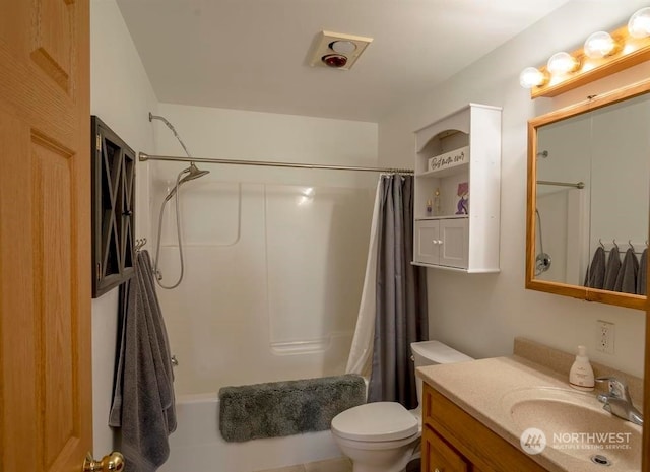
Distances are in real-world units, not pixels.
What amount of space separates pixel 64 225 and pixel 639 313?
1.69 meters

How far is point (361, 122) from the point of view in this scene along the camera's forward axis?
3.15 metres

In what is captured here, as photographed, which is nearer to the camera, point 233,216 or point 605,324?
point 605,324

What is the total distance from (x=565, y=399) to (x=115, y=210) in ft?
6.05

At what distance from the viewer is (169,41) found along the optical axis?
5.89 ft

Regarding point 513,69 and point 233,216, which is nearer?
point 513,69

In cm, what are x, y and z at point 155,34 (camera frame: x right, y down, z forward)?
(-81, -97, 173)

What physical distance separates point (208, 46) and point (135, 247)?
1103mm

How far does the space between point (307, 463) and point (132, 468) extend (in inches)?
43.3

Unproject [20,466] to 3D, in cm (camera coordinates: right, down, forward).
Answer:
(-44, 33, 52)

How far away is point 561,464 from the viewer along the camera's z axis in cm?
89

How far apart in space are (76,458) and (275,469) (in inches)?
69.7

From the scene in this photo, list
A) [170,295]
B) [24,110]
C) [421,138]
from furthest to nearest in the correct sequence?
[170,295], [421,138], [24,110]

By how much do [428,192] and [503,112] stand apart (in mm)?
637

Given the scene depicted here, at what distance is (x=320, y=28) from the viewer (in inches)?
66.1

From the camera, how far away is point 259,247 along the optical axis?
2934mm

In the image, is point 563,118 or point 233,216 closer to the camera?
point 563,118

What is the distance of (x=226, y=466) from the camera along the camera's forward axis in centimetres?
216

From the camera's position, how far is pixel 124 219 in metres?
1.58

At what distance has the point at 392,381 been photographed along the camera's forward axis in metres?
2.29

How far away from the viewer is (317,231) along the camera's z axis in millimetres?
3082

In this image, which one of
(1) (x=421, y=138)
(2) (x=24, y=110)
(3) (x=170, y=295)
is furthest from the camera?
(3) (x=170, y=295)

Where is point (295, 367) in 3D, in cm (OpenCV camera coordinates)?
(-25, 110, 299)
